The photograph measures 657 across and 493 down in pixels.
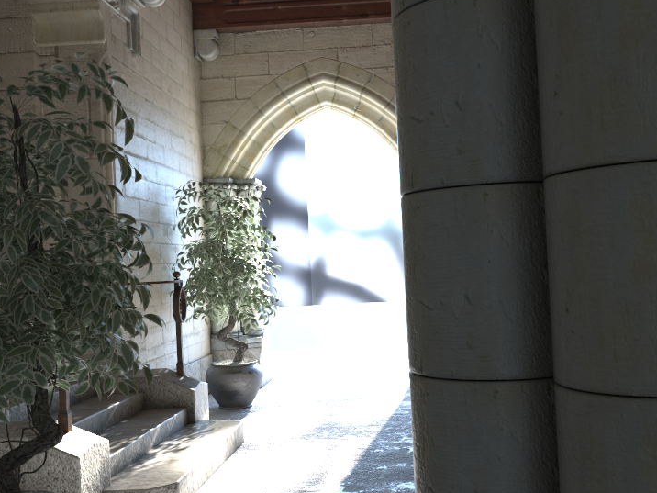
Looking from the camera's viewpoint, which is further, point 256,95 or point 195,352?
point 256,95

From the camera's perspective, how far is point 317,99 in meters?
6.87

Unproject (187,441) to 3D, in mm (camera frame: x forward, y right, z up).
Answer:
(4182, -711, -986)

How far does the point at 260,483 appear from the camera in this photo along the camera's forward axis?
3.72 meters

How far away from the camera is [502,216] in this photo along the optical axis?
94 cm

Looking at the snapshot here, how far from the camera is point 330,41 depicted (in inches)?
264

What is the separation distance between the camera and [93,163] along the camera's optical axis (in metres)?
4.77

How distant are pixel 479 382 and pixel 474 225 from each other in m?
0.19

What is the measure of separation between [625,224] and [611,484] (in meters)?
0.26

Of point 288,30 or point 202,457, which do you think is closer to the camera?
point 202,457

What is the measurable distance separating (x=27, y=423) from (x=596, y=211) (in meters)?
2.95

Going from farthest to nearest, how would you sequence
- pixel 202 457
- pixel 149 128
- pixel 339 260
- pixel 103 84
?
1. pixel 339 260
2. pixel 149 128
3. pixel 202 457
4. pixel 103 84

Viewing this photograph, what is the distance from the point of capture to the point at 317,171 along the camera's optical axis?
28.1ft

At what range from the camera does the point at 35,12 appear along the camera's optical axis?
4.74 meters

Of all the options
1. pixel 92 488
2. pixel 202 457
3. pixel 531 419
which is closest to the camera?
pixel 531 419

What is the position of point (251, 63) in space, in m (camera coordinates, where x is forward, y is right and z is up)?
(6.77, -0.63, 1.51)

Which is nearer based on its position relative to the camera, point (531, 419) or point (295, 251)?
point (531, 419)

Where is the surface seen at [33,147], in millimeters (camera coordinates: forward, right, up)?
(2536, -893, 301)

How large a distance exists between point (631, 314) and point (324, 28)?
622cm

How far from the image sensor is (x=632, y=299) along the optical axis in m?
0.78

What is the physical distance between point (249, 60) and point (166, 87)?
1.09m

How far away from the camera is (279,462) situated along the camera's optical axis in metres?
4.10

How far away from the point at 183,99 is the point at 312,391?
8.07 feet
